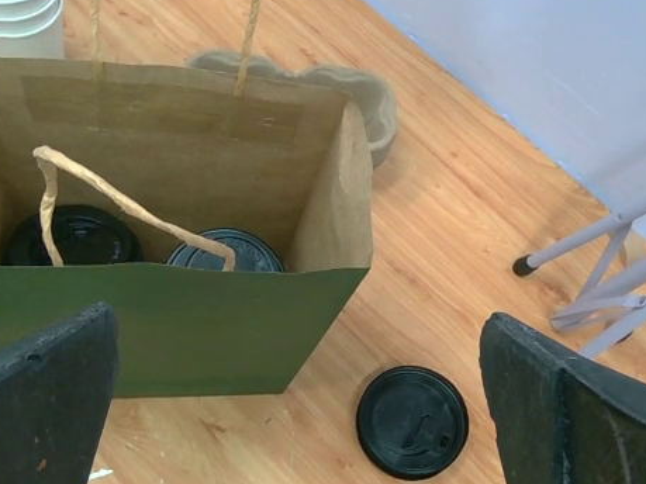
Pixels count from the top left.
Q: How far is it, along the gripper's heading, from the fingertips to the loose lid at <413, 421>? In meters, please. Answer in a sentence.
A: In the pointing direction, the distance still to close between the jaws and the loose lid at <413, 421> is 0.133 meters.
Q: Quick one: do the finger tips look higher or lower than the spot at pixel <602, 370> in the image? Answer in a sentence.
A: In the image, the finger tips appear higher than the spot at pixel <602, 370>.
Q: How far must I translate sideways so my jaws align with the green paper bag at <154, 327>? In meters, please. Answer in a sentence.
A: The sideways correction needed to align the end effector with the green paper bag at <154, 327> is 0.088 meters to the left.
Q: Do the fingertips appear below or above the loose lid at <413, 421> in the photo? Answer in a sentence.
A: In the photo, the fingertips are above the loose lid at <413, 421>.
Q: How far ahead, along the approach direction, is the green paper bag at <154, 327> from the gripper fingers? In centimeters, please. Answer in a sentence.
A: The axial distance from the jaws to the green paper bag at <154, 327> is 9.9 centimeters.
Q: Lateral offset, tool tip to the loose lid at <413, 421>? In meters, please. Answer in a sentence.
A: Centering the tool tip on the loose lid at <413, 421> calls for a sideways translation of 0.083 meters to the right.
